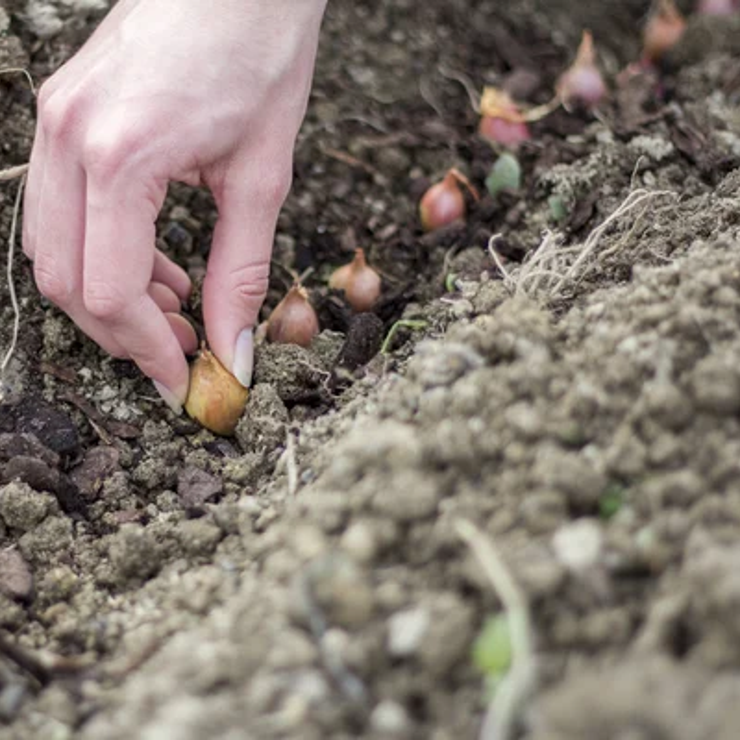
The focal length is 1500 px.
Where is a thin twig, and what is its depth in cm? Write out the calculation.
Pixel: (12, 287)
Edge pixels: (0, 393), (23, 176)
Span in the image = sqrt((23 - 0)**2 + (393 - 176)**2) = 218 px
Actual span ~ 7.9 cm
Depth = focal length * actual span / span in the image = 1500 * 7.9 / 218 = 54.4 cm
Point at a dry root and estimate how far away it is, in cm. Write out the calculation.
Pixel: (578, 258)
Edge pixels: (515, 291), (674, 193)
Span in the image = sqrt((674 - 515)**2 + (291 - 193)**2) = 187 px
Actual span ~ 6.6 cm
Depth = focal length * actual span / span in the image = 1500 * 6.6 / 187 = 52.9 cm
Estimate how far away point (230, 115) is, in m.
0.51
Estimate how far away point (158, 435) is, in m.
0.54
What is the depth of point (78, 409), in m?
0.55
